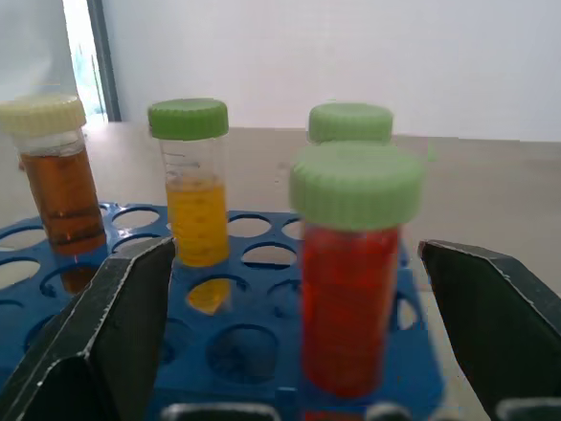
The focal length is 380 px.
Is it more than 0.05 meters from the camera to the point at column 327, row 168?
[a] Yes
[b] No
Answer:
[a]
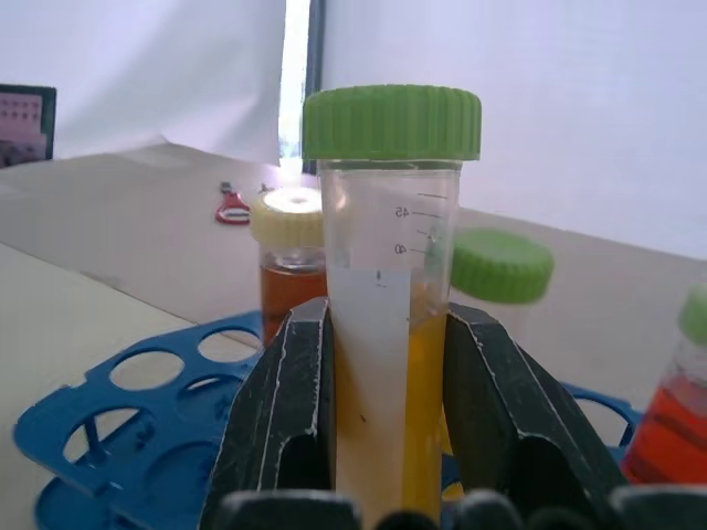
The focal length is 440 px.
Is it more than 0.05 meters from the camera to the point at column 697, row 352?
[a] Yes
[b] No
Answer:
[a]
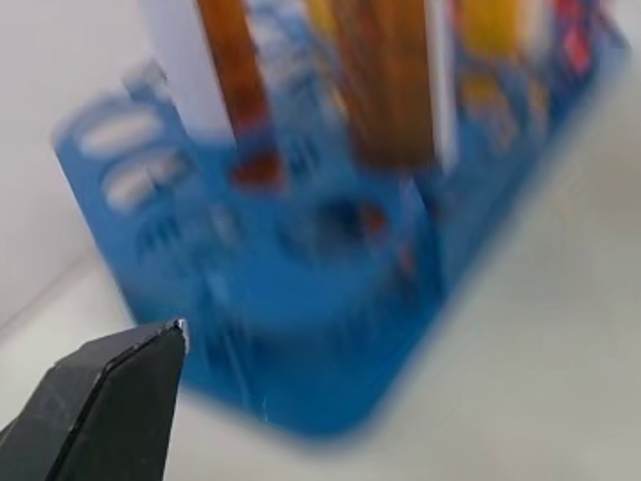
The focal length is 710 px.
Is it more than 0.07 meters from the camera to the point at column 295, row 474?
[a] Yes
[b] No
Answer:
[a]
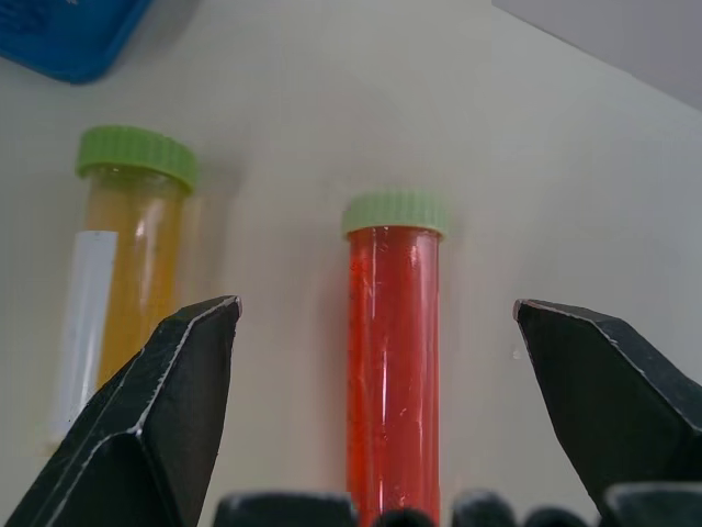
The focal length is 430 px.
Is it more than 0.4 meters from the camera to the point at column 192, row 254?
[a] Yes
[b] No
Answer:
[b]
